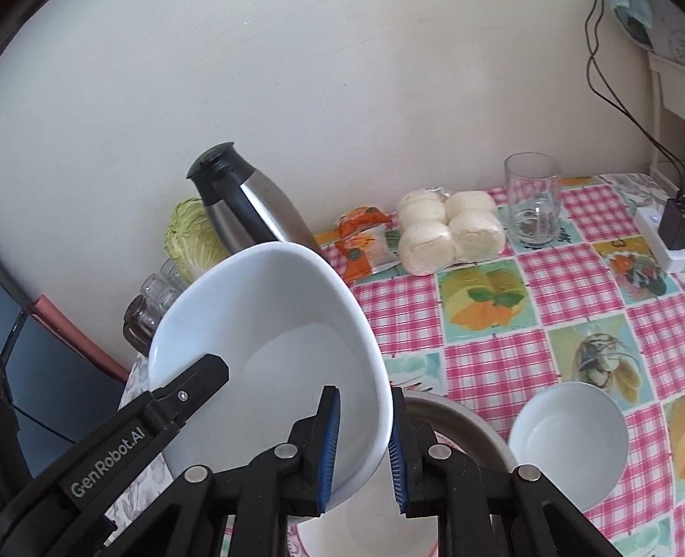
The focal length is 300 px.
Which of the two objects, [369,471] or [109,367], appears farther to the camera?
[109,367]

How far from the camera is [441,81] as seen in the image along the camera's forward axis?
38.9 centimetres

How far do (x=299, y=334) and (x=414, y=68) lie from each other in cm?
45.5

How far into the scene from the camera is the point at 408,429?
0.079m

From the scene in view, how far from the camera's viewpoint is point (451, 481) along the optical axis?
5.6 centimetres

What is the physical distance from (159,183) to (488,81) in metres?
0.680

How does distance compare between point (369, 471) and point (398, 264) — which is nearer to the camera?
point (369, 471)

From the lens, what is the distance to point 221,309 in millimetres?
137

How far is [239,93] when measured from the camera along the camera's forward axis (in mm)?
427

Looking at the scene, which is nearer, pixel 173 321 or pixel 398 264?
pixel 173 321

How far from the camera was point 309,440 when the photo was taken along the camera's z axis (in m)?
0.078

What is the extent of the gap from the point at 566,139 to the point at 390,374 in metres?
0.538

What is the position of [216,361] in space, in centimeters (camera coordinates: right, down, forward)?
(-6.5, 4.1, 13.8)

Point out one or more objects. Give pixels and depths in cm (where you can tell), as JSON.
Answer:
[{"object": "glass mug", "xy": [533, 198]}, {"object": "shallow grey-rimmed dish", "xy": [459, 415], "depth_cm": 21.0}, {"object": "smaller white bowl", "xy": [568, 439], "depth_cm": 17.1}, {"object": "power strip", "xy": [657, 244]}]

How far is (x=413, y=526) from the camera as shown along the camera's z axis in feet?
0.580

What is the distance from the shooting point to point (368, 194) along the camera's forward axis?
1.833 feet

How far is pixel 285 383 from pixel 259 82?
48.8 cm

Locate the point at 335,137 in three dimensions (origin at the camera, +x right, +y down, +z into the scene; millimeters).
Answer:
(-15, -250, 484)
